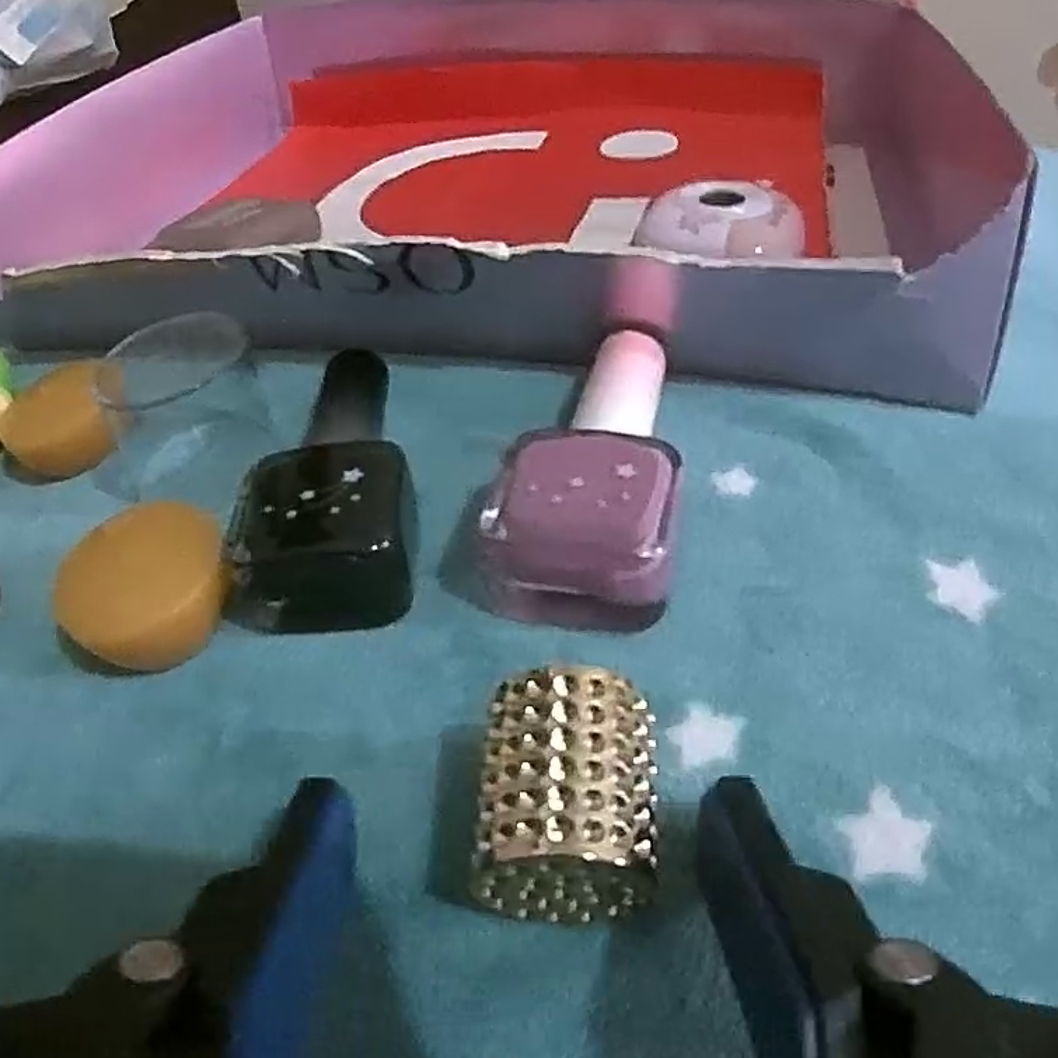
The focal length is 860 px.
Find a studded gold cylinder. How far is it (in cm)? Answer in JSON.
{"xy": [562, 844], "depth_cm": 10.8}
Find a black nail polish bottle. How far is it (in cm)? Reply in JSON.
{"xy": [321, 540], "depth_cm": 15.1}
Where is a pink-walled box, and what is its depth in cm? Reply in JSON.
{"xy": [507, 135], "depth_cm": 34.5}
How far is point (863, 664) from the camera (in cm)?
14.5
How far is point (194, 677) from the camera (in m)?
0.157
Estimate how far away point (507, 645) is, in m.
0.156
